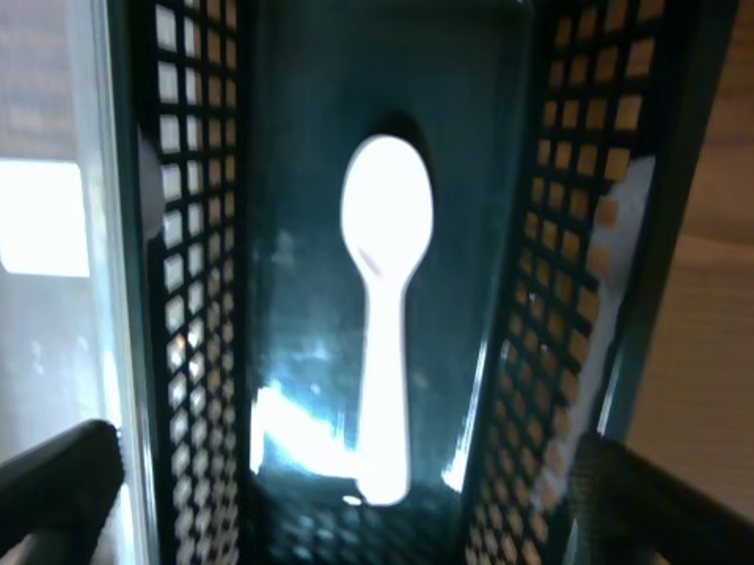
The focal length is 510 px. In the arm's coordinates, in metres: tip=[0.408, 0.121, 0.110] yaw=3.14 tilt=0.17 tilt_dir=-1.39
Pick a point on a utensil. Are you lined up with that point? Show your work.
Utensil: pixel (385, 314)
Going straight down, the gripper lands at: (353, 293)
Offset right in the picture ≈ 0.014 m
Offset up in the picture ≈ -0.008 m
Picture right, in the arm's axes = (cos(yaw), sin(yaw)) = (cos(3.14), sin(3.14)) = (-1.000, 0.002)
Picture up, in the arm's axes = (-sin(yaw), cos(yaw)) = (-0.002, -1.000)
Move = offset right × picture right + offset up × picture up = 0.014 × (-1.000, 0.002) + (-0.008) × (-0.002, -1.000) = (-0.014, 0.008) m
Goal = tip + move = (0.408, 0.121) + (-0.014, 0.008) = (0.394, 0.129) m
Length of the move = √((-0.014)² + 0.008²) = 0.016 m
Lined up (within 0.02 m)? 0.016 < 0.02, so yes
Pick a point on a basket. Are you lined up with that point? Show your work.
Basket: pixel (190, 236)
Going straight down, the gripper lands at: (353, 293)
Offset right in the picture ≈ -0.045 m
Offset up in the picture ≈ 0.033 m
Picture right, in the arm's axes = (cos(yaw), sin(yaw)) = (cos(3.14), sin(3.14)) = (-1.000, 0.002)
Picture up, in the arm's axes = (-sin(yaw), cos(yaw)) = (-0.002, -1.000)
Move = offset right × picture right + offset up × picture up = -0.045 × (-1.000, 0.002) + 0.033 × (-0.002, -1.000) = (0.045, -0.033) m
Goal = tip + move = (0.408, 0.121) + (0.045, -0.033) = (0.453, 0.088) m
Length of the move = √(0.045² + (-0.033)²) = 0.056 m
Lined up (within 0.02 m)? 0.056 ≥ 0.02, so no
